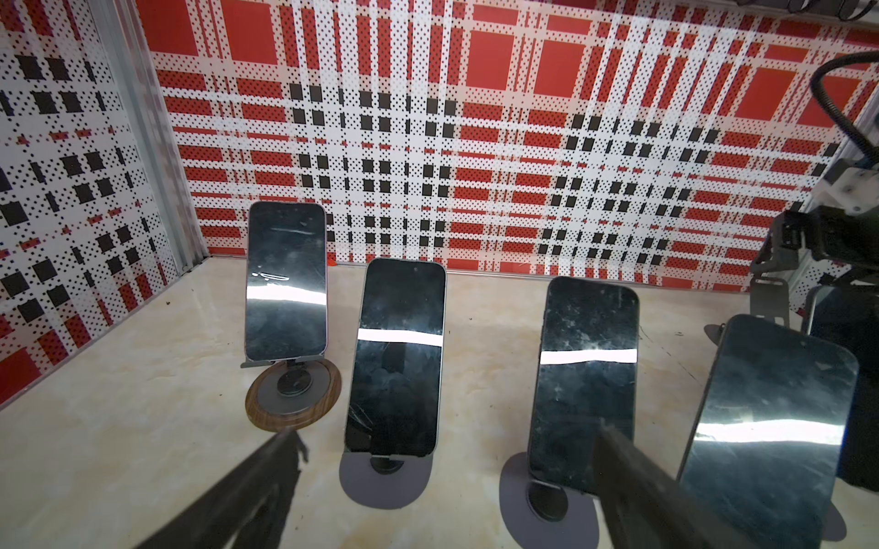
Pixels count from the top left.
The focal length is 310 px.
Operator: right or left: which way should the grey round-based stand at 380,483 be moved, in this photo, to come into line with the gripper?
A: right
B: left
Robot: A
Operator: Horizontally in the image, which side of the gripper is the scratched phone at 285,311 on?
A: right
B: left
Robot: B
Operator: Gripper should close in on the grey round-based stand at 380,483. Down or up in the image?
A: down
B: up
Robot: A
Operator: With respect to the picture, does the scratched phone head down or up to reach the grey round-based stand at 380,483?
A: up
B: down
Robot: B
